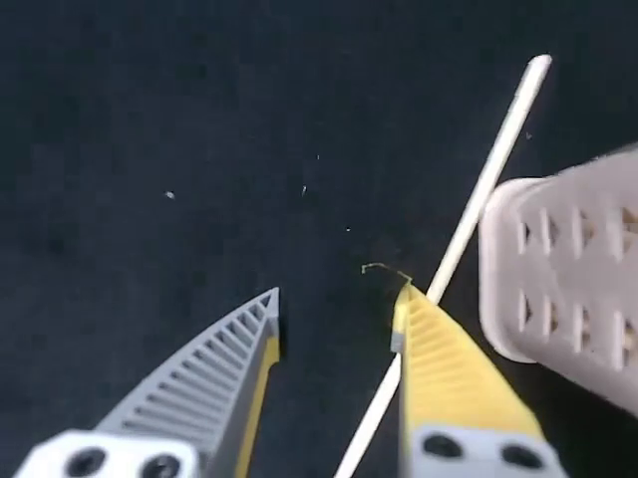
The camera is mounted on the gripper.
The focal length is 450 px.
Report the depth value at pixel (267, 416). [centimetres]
Depth: 18.2 cm.
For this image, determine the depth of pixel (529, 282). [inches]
Pixel (529, 282) sits about 6.0 in away.
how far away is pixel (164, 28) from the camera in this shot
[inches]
That's 7.6 in.
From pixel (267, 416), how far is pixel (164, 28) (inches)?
Best guess: 6.6 in.
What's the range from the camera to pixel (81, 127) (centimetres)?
That's 19.0 cm.
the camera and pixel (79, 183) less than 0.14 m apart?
no
